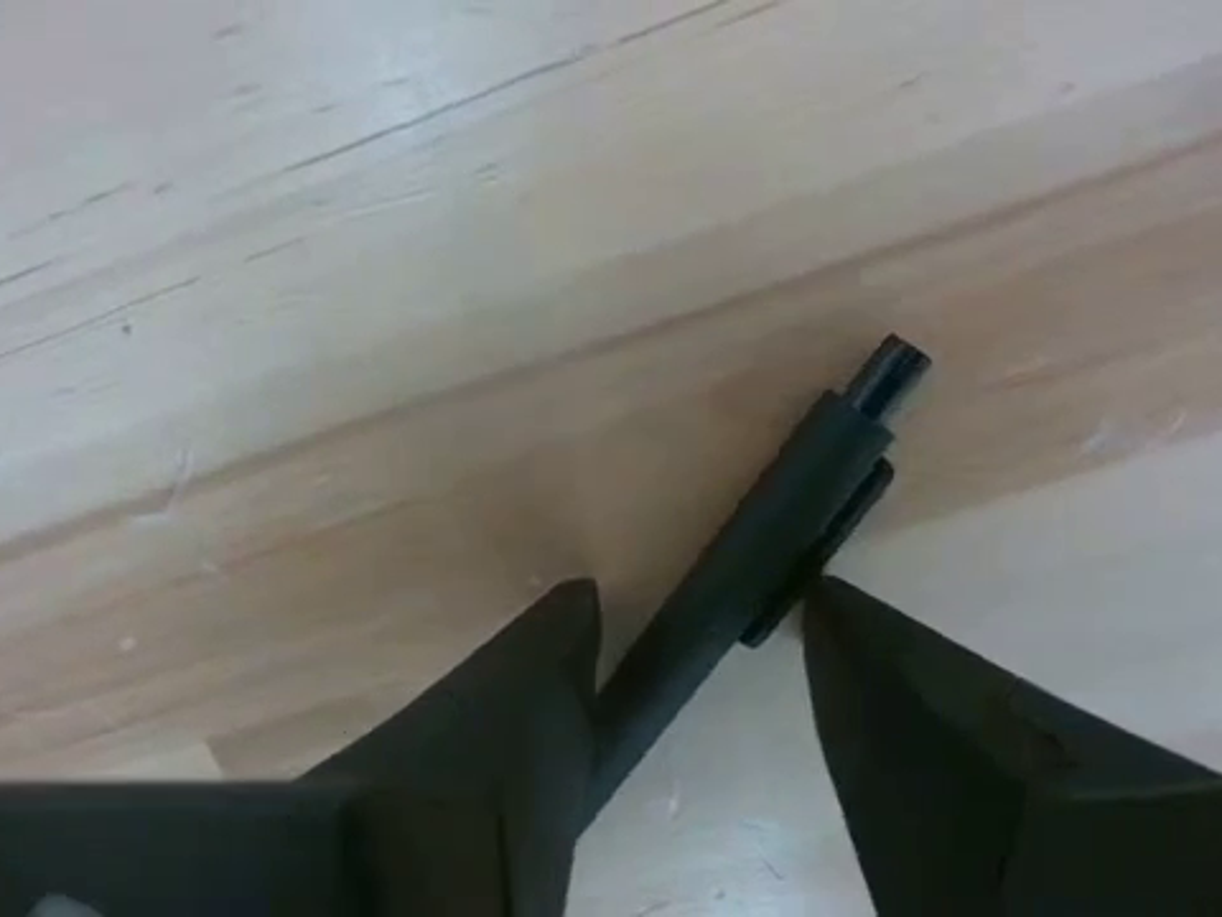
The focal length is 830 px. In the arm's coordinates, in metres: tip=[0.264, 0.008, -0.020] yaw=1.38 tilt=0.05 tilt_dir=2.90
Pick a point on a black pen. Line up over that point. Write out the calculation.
Black pen: pixel (782, 520)
Going straight down, the gripper lands at: (700, 603)
Offset right in the picture: about 0.008 m
Offset up in the picture: about 0.015 m
Picture right, in the arm's axes = (cos(yaw), sin(yaw)) = (cos(1.38), sin(1.38)) = (0.190, 0.982)
Picture up, in the arm's axes = (-sin(yaw), cos(yaw)) = (-0.982, 0.190)
Move = offset right * picture right + offset up * picture up = 0.008 * (0.190, 0.982) + 0.015 * (-0.982, 0.190) = (-0.013, 0.011) m
Target = tip + move = (0.264, 0.008) + (-0.013, 0.011) = (0.251, 0.019) m
Distance to move = sqrt((-0.013)^2 + 0.011^2) = 0.017 m
Lined up to begin with (within 0.02 m)? 0.017 < 0.02, so yes
